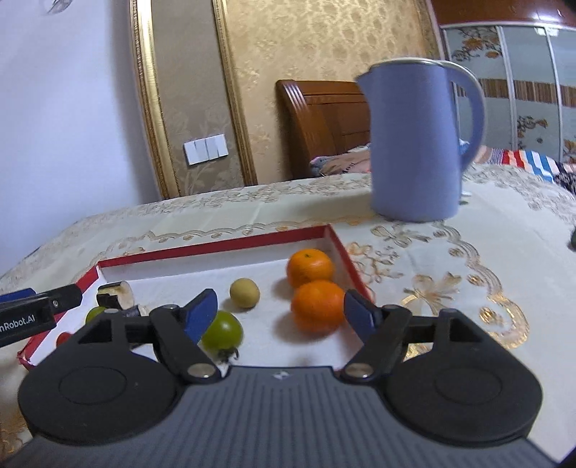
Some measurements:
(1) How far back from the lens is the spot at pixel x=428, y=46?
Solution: roughly 191.9 cm
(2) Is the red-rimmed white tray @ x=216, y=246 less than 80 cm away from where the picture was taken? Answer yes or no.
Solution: yes
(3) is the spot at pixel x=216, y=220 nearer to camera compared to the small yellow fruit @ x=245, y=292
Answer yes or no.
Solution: no
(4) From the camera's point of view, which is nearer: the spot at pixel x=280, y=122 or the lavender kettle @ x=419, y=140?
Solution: the lavender kettle @ x=419, y=140
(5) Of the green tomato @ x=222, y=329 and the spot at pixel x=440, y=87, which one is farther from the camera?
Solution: the spot at pixel x=440, y=87
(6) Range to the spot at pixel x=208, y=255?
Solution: roughly 30.5 cm
